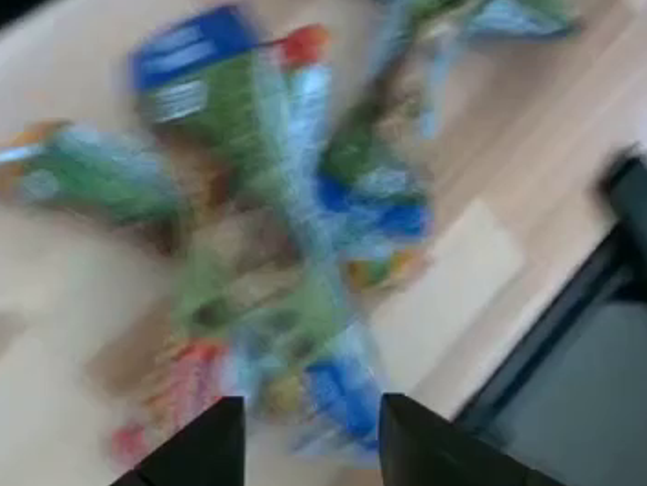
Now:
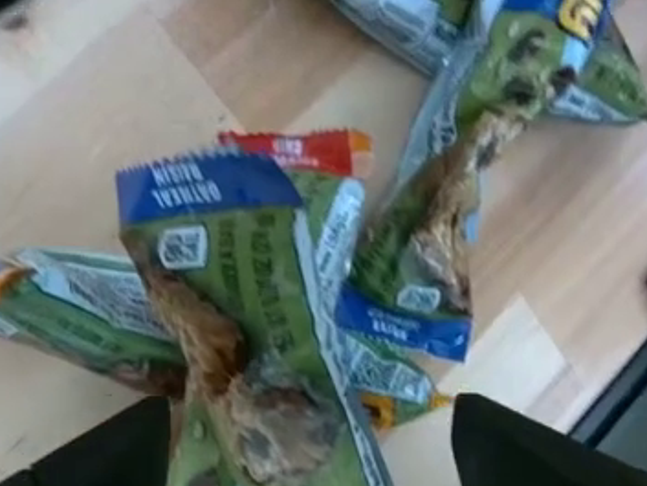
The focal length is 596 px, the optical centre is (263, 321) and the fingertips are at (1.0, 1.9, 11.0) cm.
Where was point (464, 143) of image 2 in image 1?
[412, 42]
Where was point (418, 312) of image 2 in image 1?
[388, 193]
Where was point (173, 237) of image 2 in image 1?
[176, 93]
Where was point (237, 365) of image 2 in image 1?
[225, 194]
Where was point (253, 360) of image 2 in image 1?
[239, 189]
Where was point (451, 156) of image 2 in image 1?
[402, 54]
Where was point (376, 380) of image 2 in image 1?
[350, 245]
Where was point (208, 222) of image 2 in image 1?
[198, 71]
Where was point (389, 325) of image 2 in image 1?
[362, 207]
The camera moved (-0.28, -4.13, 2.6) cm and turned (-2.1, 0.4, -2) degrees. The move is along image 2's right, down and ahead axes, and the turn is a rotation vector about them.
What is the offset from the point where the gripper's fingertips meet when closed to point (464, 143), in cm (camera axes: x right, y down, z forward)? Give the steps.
Match in image 1: (412, 42)
Lens distortion: small
Without the rotation = (412, 42) rotated by (2.1, -0.4, 2) degrees = (420, 21)
Parallax in y = 21 - 143 = -122 px
Pixels from centre = 21 - 321 = -300 px
Depth = (focal length × move down - pixels from centre × move ahead) / parallax = (596 × (-4.13) - (-300) × 2.6) / (-122) = (-2461.48 - (-780)) / (-122) = -1681.48 / (-122) = 13.8 cm
Right of the camera = (x - centre x) × depth / focal length = (464 - 263) × 13.8 / 596 = 4.7 cm
Down from the camera = (y - centre y) × depth / focal length = (143 - 321) × 13.8 / 596 = -4.1 cm
From the fingertips = (right, down, depth) - fingertips = (4.7, -4.1, 13.8) - (1.0, 1.9, 11.0) = (3.7, -6.0, 2.8) cm
Is that point where the fingertips would close? no
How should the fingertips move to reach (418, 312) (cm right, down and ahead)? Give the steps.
Match in image 1: (388, 193)
Lens distortion: small
Without the rotation = (388, 193) rotated by (2.1, -0.4, 2) degrees = (390, 175)
Parallax in y = 175 - 312 = -137 px
Pixels from centre = 175 - 321 = -146 px
Depth = (focal length × move down - pixels from centre × move ahead) / parallax = (596 × (-4.13) - (-146) × 2.6) / (-137) = (-2461.48 - (-379.6)) / (-137) = -2081.88 / (-137) = 15.2 cm
Right of the camera = (x - centre x) × depth / focal length = (418 - 263) × 15.2 / 596 = 4.0 cm
Down from the camera = (y - centre y) × depth / focal length = (312 - 321) × 15.2 / 596 = -0.2 cm
From the fingertips = (right, down, depth) - fingertips = (4.0, -0.2, 15.2) - (1.0, 1.9, 11.0) = (3.0, -2.1, 4.2) cm
Is that point where the fingertips would close? no
